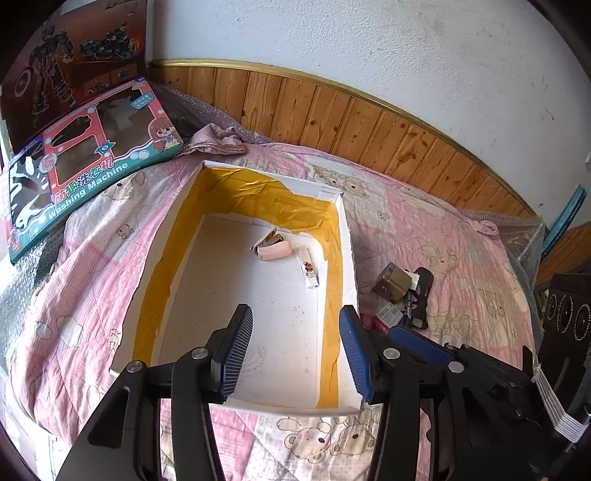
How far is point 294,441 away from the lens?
0.22 meters

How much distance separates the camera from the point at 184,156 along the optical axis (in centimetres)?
45.5

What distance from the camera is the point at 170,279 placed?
27.5 centimetres

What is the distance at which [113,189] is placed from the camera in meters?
0.33

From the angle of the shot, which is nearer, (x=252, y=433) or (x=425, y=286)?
(x=252, y=433)

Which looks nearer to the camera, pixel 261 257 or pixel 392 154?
pixel 261 257

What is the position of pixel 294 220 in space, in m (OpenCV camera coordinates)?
(-0.001, -0.054, 0.403)

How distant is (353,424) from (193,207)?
0.40 metres

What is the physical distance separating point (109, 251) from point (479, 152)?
100.5cm

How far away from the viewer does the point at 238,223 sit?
401mm

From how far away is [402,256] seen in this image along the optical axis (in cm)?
47.2

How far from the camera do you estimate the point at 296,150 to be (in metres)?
0.61

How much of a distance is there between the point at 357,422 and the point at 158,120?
699 mm

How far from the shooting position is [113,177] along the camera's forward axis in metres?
0.32

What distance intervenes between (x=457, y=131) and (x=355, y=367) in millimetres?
738

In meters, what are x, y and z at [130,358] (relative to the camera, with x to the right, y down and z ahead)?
(-0.165, 0.108, 0.164)

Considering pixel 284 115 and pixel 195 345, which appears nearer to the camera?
pixel 195 345
